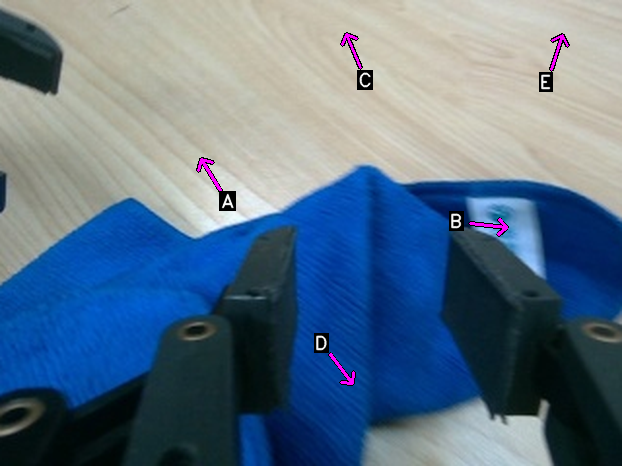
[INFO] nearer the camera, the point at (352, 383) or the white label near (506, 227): the point at (352, 383)
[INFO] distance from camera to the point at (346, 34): 24.7 cm
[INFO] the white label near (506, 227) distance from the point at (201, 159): 14.1 cm
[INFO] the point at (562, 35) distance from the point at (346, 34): 12.0 cm
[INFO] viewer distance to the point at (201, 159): 20.7 cm
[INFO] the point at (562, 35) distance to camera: 22.4 cm
